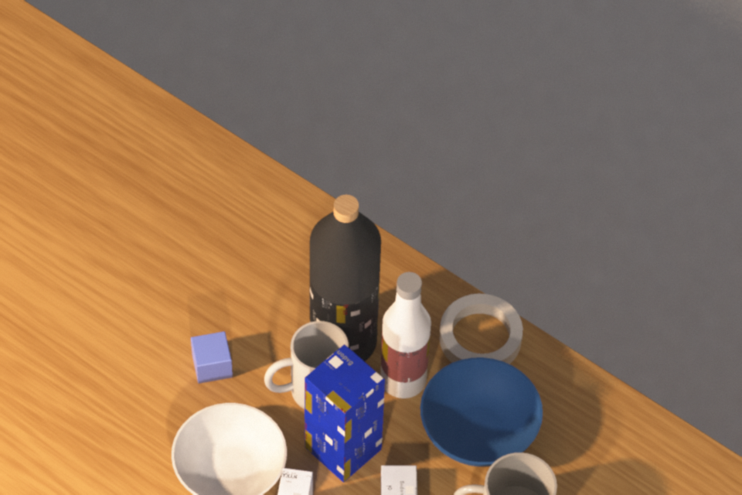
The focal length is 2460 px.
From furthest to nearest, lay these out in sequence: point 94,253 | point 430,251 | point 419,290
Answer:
point 430,251 → point 94,253 → point 419,290

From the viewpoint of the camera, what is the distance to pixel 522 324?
10.490 ft

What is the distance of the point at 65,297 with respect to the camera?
3234 millimetres

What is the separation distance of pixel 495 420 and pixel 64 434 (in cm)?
55.0

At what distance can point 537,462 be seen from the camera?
3.02 meters

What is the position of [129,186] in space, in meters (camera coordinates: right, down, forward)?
(-0.328, -0.083, 3.334)

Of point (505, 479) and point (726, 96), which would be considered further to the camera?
point (726, 96)

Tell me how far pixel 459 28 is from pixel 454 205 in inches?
15.94

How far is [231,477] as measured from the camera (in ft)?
10.13

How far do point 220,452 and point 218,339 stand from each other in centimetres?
14.9

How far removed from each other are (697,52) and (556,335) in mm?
688

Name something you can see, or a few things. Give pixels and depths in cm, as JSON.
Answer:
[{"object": "bottle", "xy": [406, 340], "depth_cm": 304.3}, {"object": "block", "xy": [211, 357], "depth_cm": 313.7}]

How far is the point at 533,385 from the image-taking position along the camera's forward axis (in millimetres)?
3118

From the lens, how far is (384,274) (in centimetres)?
326.3

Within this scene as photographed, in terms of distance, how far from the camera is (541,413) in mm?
3096

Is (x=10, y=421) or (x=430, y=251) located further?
(x=430, y=251)

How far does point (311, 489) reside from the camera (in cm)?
302.9

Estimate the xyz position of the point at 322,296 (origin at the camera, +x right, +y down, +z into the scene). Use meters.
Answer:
(-0.060, 0.061, 3.056)
